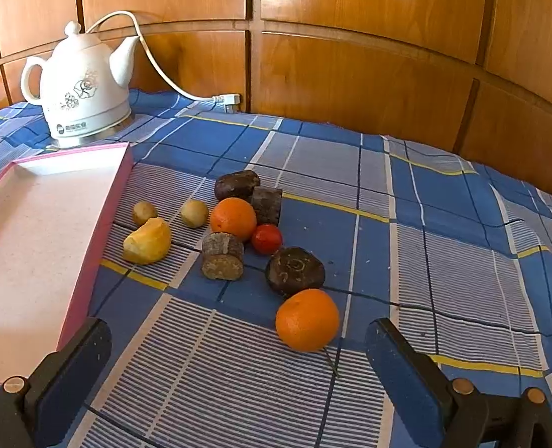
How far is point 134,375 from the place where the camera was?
0.167 m

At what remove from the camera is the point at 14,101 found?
2.041 ft

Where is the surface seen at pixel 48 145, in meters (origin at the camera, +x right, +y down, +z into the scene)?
(-0.380, -0.138, 0.407)

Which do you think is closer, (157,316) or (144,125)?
(157,316)

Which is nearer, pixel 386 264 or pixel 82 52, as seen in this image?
pixel 386 264

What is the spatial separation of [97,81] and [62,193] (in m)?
0.190

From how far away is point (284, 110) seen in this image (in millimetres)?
531

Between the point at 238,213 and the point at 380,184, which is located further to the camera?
the point at 380,184

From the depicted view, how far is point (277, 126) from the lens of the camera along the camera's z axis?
1.558ft

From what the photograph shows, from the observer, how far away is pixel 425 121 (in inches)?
18.80

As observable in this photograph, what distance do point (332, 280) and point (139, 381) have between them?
0.552ft

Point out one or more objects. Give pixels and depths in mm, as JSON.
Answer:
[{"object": "yellow fruit", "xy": [147, 240], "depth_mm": 231}, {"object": "small red fruit", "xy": [267, 238], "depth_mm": 260}, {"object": "white kettle", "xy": [82, 94], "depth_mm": 360}]

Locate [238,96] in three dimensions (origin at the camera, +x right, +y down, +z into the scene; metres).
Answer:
(-0.063, -0.230, 0.519)

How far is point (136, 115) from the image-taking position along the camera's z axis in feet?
1.617

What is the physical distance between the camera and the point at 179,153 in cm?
38.3

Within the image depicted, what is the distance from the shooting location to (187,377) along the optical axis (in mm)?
173

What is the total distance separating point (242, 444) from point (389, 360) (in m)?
0.113

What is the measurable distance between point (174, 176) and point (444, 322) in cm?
32.1
